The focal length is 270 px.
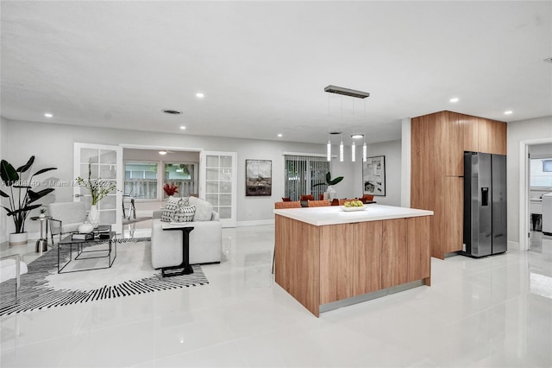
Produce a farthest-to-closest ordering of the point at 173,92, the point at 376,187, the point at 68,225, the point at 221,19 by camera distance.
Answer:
the point at 376,187 → the point at 68,225 → the point at 173,92 → the point at 221,19

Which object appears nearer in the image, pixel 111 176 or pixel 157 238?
pixel 157 238

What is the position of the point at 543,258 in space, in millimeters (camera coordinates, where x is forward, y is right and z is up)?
(4602, 4609, -1284)

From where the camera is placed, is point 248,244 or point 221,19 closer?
point 221,19

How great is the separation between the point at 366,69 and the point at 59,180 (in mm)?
6476

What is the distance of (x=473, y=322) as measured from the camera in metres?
2.46

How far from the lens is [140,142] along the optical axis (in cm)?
649

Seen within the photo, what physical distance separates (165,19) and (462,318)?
366 cm

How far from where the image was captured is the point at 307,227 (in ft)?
8.98

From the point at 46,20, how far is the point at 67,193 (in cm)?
495

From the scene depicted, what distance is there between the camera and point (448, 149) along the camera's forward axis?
4.55 m

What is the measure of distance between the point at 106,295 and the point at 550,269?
240 inches

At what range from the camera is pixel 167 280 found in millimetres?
3471

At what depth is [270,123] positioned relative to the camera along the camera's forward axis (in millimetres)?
5727

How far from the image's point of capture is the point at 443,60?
8.82 feet

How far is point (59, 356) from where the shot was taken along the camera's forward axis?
6.41ft

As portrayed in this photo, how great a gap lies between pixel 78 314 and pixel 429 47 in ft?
13.5

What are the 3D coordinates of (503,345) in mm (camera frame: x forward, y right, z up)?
(2119, 1801, -1282)

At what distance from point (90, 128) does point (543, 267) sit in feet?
29.3

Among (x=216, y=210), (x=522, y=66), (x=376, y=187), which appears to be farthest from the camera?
(x=376, y=187)

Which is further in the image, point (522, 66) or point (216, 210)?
point (216, 210)

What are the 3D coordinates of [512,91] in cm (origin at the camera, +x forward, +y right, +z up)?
(355, 314, 123)

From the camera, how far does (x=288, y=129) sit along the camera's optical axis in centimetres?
629
